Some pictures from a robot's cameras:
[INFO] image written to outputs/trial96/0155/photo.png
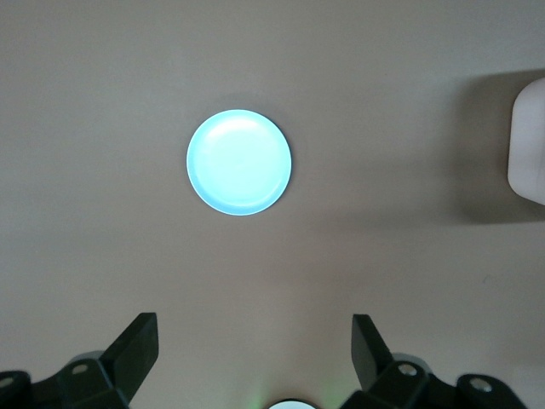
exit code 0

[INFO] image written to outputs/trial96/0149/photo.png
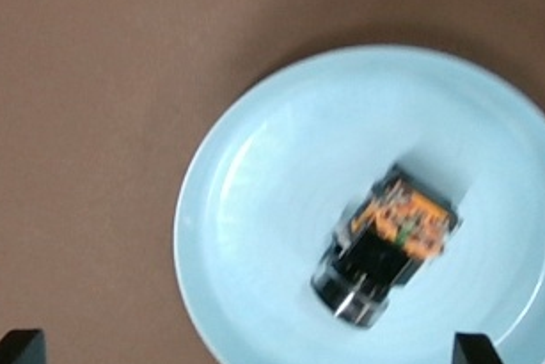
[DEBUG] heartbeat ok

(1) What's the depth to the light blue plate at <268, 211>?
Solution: around 12 inches
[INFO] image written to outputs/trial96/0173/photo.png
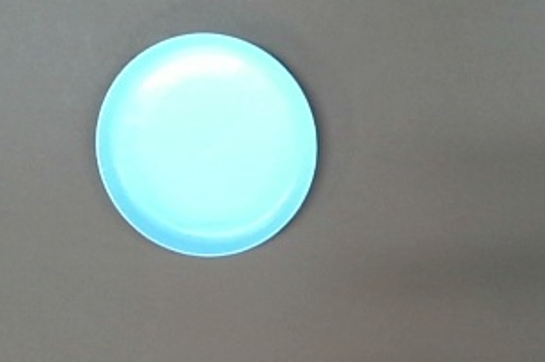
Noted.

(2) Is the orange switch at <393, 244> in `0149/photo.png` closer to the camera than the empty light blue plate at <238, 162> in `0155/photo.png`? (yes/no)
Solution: yes
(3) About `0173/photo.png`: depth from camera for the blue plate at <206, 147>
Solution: around 23 inches
